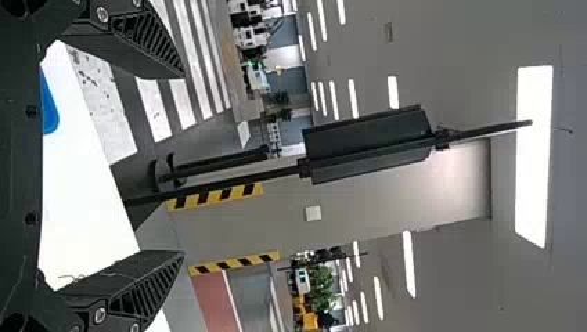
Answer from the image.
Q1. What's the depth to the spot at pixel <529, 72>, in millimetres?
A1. 1902 millimetres

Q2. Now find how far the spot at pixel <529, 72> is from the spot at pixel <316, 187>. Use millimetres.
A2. 1635 millimetres

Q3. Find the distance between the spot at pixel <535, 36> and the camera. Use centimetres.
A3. 182.8 centimetres

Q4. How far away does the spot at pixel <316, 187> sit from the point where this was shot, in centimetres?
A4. 245.3 centimetres

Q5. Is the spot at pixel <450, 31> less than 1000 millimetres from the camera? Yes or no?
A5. no

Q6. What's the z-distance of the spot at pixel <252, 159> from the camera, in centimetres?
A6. 243.6 centimetres

